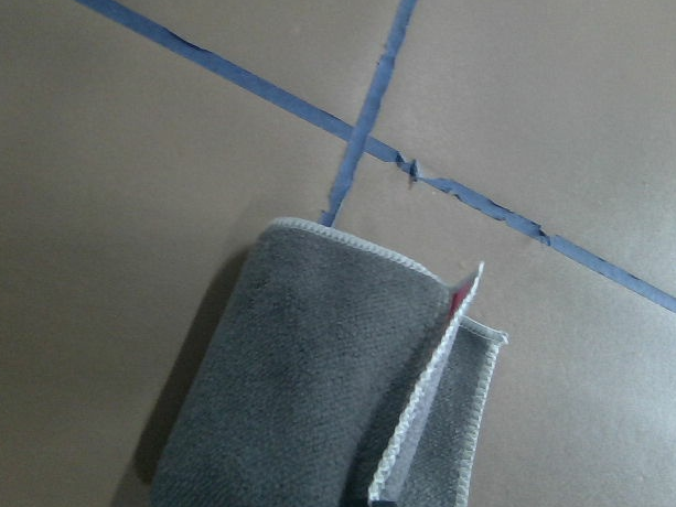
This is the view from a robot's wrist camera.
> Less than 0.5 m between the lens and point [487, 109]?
yes
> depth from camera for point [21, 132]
around 0.221 m
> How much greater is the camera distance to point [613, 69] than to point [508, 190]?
around 0.061 m
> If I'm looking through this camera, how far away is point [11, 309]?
around 0.205 m
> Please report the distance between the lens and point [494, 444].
around 0.270 m
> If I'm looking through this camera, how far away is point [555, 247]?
around 0.315 m
